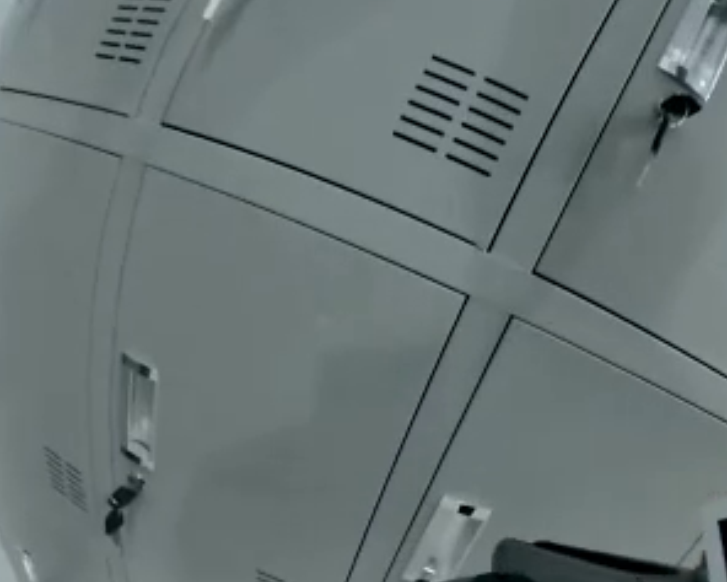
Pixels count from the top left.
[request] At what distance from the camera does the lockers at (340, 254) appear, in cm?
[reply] Around 25.2 centimetres.
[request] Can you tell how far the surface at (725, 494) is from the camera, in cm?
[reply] About 17.6 centimetres from the camera.
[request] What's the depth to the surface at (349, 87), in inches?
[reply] It's 9.5 inches away.
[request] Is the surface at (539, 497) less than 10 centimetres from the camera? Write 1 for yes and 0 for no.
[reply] 0
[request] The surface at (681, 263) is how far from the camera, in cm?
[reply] Close to 18.6 centimetres.
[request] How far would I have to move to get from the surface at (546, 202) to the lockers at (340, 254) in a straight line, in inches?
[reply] It's about 5.3 inches.
